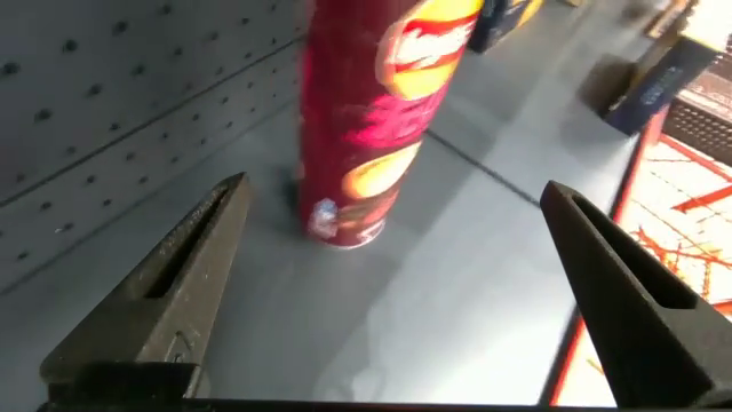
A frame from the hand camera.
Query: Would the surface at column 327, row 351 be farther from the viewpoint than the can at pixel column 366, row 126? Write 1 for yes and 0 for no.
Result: 1
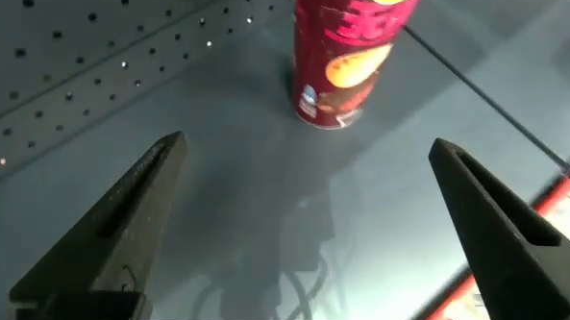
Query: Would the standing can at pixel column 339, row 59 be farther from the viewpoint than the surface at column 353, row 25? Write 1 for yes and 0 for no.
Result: 1
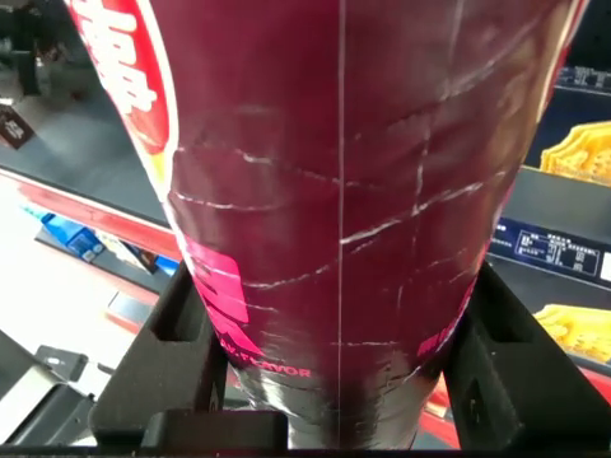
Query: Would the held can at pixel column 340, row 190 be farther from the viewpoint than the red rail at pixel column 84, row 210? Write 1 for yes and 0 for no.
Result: 0
